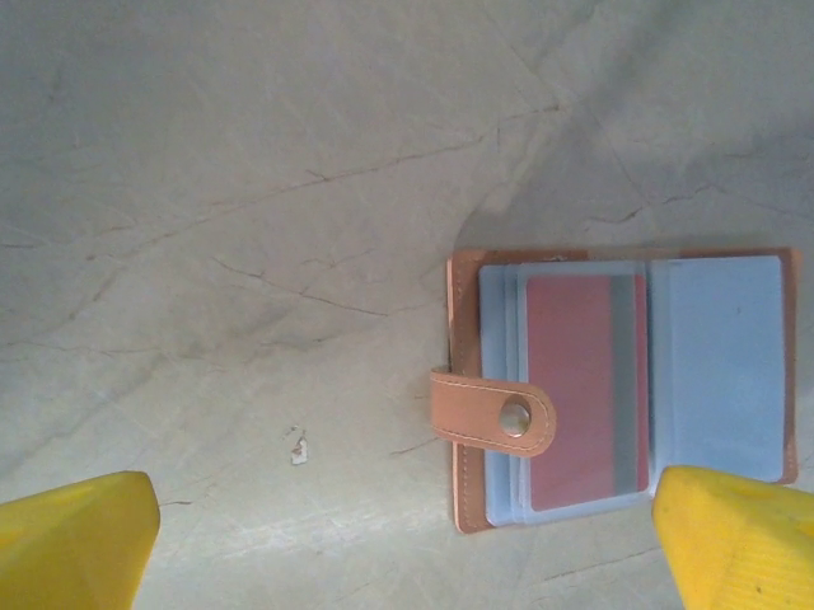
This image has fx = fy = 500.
> If a hook dragged the reddish credit card at (578, 389) horizontally until it reached the nearer side edge of the picture, would it move left or right?
right
> If I rotate the picture 90 degrees clockwise, is the gripper below or above the reddish credit card at (578, 389)?
above
> Should the operator aim the camera further right or left to push the card holder at (623, 383) out of the frame sooner?
left
